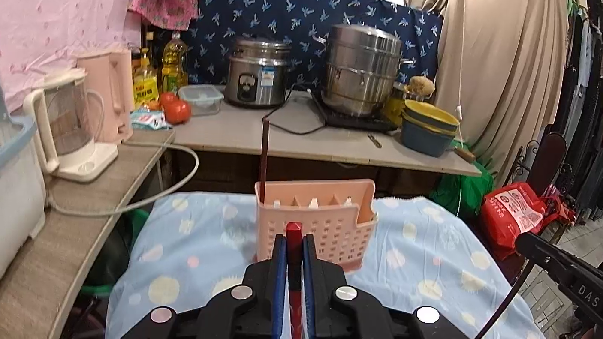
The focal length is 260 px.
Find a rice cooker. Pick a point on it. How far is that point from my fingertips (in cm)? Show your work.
Where the fingertips would meet: pixel (293, 241), depth ≈ 13.1 cm
Rice cooker: pixel (257, 73), depth ≈ 88.5 cm
Ahead = object depth - fingertip depth = 88.5 - 13.1 = 75.4 cm
Right of the fingertips ≈ -12.9 cm
Down from the fingertips ≈ -38.9 cm
Distance = √(ahead² + right² + down²) = √(75.4² + (-12.9)² + (-38.9)²) = 85.8 cm
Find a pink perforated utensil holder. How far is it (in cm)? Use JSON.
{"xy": [315, 223], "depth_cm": 35.5}
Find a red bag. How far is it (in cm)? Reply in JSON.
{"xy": [513, 212], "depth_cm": 84.5}
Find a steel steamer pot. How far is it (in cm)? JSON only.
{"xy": [363, 70], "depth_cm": 82.0}
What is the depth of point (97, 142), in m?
0.525
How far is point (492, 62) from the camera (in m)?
0.936
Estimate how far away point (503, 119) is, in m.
1.060
